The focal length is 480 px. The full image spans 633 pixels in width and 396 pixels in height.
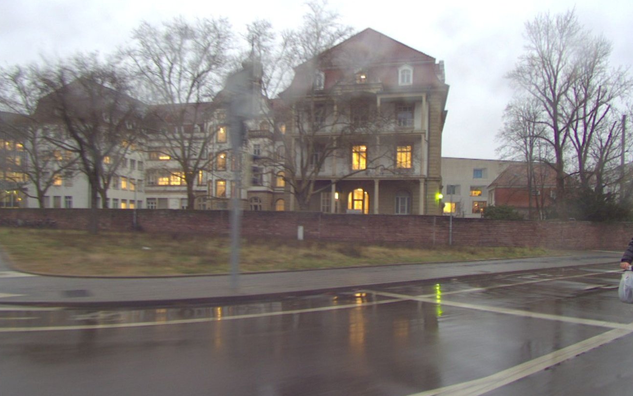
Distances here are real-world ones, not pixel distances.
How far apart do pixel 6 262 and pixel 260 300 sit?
814 centimetres

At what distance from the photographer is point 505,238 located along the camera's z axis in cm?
3888

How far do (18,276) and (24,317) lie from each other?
4393mm

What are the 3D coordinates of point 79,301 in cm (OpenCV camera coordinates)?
(-454, 191, 884)

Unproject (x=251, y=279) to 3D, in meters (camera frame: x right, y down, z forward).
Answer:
(-1.70, 2.06, 12.47)

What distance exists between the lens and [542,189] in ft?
251

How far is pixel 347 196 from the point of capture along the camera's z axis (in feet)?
174

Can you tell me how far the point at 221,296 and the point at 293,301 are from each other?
5.01 feet

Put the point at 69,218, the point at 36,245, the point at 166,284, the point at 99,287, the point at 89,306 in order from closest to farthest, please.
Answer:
the point at 89,306 → the point at 99,287 → the point at 166,284 → the point at 36,245 → the point at 69,218

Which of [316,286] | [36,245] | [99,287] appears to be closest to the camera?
[99,287]

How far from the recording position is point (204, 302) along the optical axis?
972 cm

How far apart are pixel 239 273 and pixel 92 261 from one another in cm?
426

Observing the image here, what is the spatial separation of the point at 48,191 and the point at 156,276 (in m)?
67.4

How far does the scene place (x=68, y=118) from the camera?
90.4ft

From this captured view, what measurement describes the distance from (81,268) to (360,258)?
33.4 feet

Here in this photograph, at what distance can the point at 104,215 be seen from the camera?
156 feet

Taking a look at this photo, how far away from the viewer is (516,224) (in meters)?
39.1

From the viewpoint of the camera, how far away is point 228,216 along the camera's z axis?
42.6 meters

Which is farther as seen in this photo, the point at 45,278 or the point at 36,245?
the point at 36,245

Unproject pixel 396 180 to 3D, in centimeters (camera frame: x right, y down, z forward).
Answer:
(842, -172, 5200)

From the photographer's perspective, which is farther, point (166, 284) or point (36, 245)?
point (36, 245)

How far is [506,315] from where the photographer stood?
9.00 m
